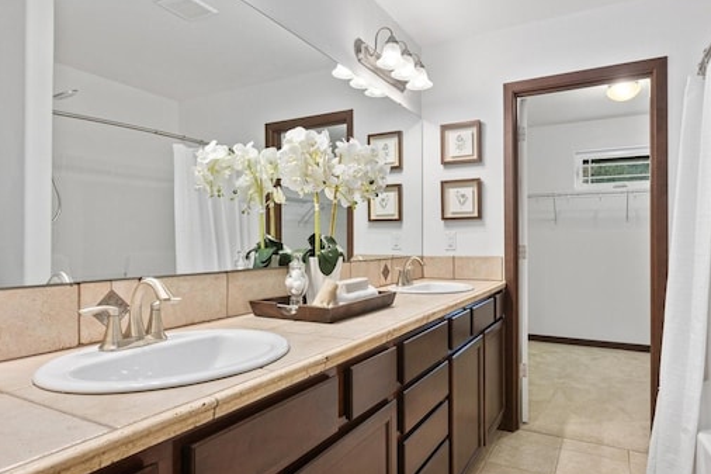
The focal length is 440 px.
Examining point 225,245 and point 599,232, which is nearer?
point 225,245

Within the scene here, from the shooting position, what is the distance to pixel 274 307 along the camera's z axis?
1.38 m

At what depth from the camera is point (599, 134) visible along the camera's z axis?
4.19m

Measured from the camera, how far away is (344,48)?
215 cm

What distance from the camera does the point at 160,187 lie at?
1274 mm

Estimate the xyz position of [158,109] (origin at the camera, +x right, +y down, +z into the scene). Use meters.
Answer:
(-0.54, -0.35, 1.27)

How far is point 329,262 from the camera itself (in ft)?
5.41

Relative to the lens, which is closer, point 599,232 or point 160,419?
point 160,419

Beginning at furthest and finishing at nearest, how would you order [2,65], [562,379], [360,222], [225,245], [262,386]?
[562,379] → [360,222] → [225,245] → [2,65] → [262,386]

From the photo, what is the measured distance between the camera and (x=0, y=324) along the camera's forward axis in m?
0.90

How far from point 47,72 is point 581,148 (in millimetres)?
4367

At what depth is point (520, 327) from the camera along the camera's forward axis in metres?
2.61

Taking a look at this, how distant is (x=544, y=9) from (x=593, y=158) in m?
2.27

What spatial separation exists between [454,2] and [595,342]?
3414 millimetres

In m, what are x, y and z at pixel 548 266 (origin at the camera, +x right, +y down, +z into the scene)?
(1.98, 0.30, 4.43)

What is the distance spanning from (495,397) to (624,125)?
124 inches

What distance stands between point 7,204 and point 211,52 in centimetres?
78

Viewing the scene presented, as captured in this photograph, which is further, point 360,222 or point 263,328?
point 360,222

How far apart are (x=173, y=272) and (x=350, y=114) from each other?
126 centimetres

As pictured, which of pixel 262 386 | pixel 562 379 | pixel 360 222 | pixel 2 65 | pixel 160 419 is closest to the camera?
pixel 160 419

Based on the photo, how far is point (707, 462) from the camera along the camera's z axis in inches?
52.4

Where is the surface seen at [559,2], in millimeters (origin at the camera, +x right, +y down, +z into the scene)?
(1086, -1241, 2339)

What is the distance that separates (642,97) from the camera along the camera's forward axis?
3.54m
